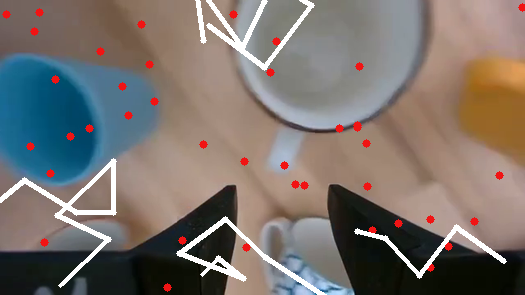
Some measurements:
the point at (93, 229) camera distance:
11.6 in.
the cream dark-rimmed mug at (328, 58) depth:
9.3 in.
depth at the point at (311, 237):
10.8 in.
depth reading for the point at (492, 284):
1.6 in.
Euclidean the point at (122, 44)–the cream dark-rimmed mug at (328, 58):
7.5 in.
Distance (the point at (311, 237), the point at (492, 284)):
9.7 in.
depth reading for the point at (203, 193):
10.9 in.
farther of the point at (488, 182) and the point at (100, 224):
The point at (100, 224).
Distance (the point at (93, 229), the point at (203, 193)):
5.4 in.
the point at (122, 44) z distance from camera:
9.7 in.
